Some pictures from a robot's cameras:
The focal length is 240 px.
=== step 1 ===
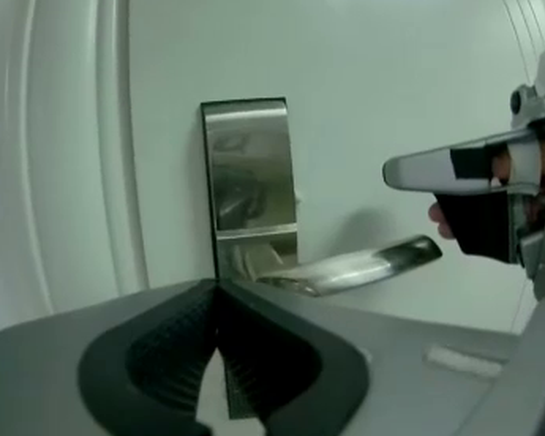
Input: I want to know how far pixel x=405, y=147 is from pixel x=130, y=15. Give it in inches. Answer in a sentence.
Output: My estimate is 10.7 in.
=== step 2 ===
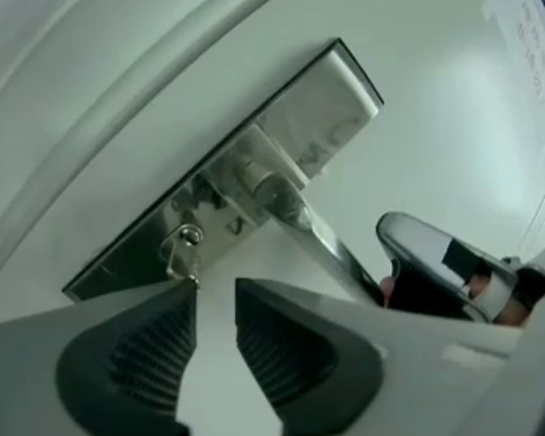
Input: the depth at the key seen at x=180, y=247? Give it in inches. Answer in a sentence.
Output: I'd estimate 7.0 in.
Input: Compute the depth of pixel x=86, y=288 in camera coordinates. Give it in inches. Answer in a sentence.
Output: That's 6.6 in.
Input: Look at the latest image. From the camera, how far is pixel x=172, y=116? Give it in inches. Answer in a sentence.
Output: That's 5.7 in.
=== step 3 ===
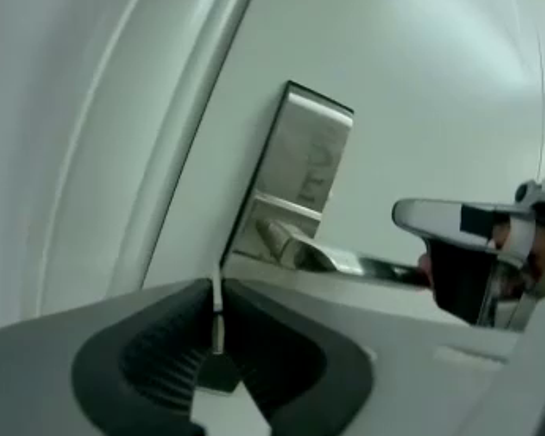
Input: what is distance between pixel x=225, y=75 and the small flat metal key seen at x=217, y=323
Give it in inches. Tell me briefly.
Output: Around 7.0 in, point to point.
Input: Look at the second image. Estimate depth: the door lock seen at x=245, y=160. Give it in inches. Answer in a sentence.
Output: The door lock seen at x=245, y=160 sits about 6.5 in away.
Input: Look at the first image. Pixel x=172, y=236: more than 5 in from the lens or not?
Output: Yep.
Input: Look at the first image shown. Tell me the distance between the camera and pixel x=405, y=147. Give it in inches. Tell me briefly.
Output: Somewhere near 8.3 in.
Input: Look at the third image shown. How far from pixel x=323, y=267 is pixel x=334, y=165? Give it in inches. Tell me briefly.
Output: approx 3.5 in
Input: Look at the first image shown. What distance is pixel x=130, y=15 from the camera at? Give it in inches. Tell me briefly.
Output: Roughly 4.9 in.
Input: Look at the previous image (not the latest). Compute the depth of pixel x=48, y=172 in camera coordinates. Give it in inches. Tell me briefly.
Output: Maybe 5.1 in.
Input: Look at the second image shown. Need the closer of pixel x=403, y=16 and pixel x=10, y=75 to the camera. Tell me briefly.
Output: Going with pixel x=10, y=75.
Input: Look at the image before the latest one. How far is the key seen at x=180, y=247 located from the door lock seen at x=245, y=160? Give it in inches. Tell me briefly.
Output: roughly 3.3 in
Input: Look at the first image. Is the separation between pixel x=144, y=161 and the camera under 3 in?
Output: Nope.
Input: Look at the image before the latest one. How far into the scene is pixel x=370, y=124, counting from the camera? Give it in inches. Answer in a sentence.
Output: The depth is 7.4 in.
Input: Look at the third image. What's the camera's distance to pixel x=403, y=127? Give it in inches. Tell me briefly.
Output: Approximately 8.7 in.
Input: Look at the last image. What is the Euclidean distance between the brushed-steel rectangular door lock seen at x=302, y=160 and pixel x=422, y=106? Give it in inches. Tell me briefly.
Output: ~6.0 in
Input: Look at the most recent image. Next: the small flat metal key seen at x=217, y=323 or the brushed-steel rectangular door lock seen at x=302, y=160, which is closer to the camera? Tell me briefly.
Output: The small flat metal key, it seems.
